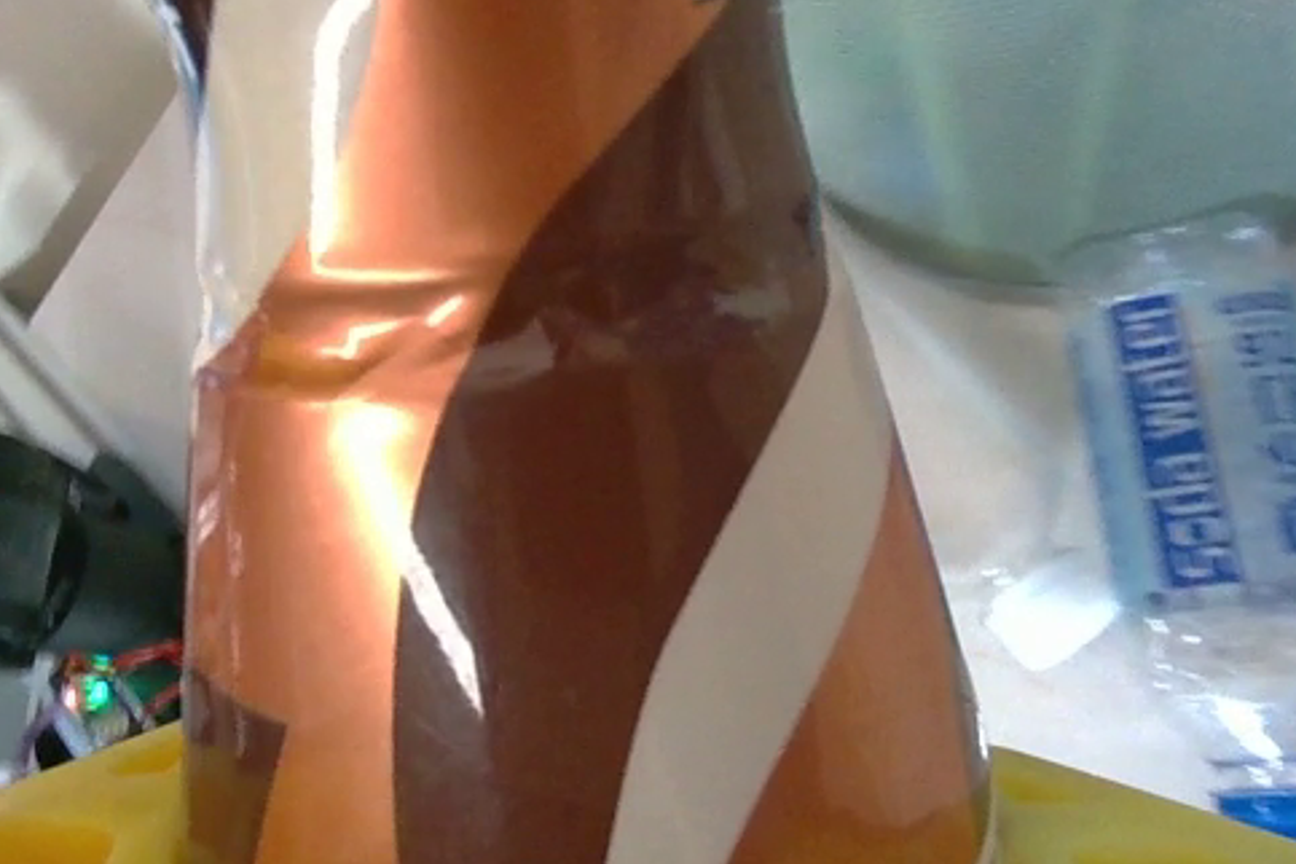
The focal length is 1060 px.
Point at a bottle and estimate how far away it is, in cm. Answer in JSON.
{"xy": [554, 430], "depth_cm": 5.0}
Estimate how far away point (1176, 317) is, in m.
0.27
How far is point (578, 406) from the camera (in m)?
0.05
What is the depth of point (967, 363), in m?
0.35
